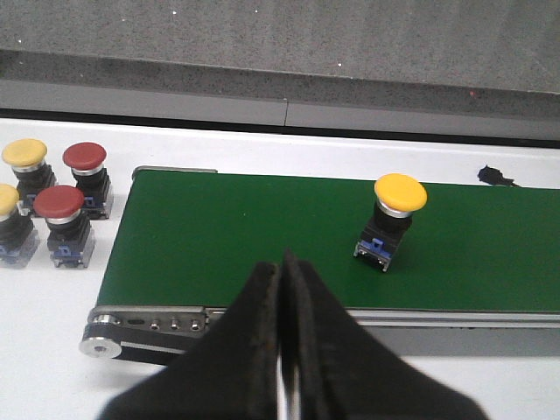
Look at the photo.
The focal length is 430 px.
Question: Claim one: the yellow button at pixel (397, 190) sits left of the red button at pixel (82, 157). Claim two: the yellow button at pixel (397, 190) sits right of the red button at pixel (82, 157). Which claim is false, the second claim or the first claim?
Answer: the first claim

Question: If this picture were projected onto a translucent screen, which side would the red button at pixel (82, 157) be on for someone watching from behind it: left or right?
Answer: right

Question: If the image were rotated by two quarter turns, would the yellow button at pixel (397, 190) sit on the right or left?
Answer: left

